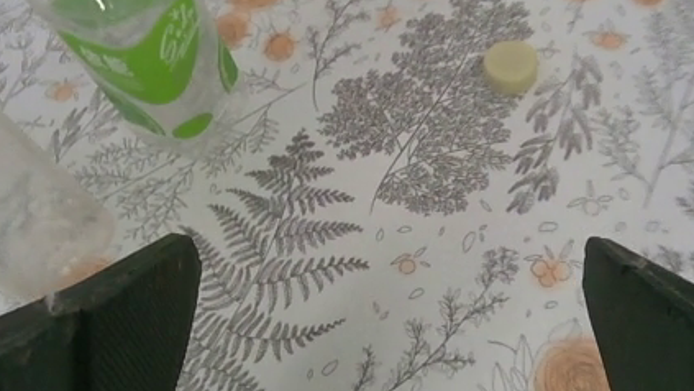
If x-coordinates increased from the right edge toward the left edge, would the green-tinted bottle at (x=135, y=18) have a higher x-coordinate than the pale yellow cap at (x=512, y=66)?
yes
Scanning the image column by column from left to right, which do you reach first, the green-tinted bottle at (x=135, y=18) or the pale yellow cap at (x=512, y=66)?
the green-tinted bottle
